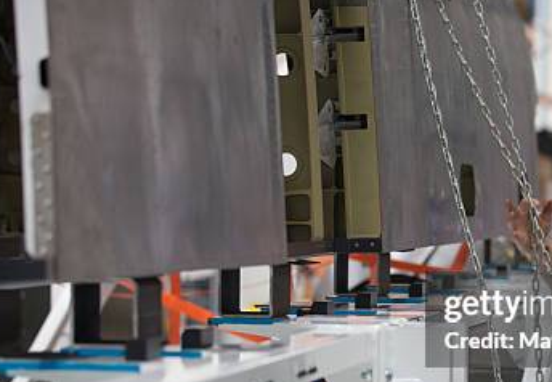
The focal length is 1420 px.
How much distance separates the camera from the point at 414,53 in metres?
5.18

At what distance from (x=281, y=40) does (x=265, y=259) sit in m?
1.14

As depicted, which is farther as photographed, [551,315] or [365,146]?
[551,315]

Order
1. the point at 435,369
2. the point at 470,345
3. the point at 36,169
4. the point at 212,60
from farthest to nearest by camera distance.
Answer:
the point at 470,345 > the point at 435,369 > the point at 212,60 > the point at 36,169

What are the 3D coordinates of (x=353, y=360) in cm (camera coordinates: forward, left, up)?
(379, -21, -45)

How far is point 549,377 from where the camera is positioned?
5.60m

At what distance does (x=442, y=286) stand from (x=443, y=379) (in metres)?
1.52

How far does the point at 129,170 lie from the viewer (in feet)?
9.83

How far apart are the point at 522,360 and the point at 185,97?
9.13 ft

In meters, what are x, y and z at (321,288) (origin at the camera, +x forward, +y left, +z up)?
(12.33, -0.40, -0.85)

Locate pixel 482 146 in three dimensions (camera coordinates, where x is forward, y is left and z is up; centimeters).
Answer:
(628, -92, 20)

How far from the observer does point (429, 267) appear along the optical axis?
7.24 meters

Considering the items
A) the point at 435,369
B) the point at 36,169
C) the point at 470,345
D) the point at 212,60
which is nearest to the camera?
the point at 36,169

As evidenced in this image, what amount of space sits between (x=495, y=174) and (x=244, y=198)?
10.7 feet

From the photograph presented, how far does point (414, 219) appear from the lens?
16.6ft

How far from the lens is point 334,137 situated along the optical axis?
4811 mm

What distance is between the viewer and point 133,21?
3051 mm

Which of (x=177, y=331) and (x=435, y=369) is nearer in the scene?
(x=435, y=369)

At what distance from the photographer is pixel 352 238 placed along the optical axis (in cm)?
475

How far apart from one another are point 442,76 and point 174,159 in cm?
258

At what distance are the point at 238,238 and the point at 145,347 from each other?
1.66ft

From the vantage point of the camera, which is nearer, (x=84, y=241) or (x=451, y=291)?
(x=84, y=241)

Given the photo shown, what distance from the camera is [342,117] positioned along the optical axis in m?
4.76
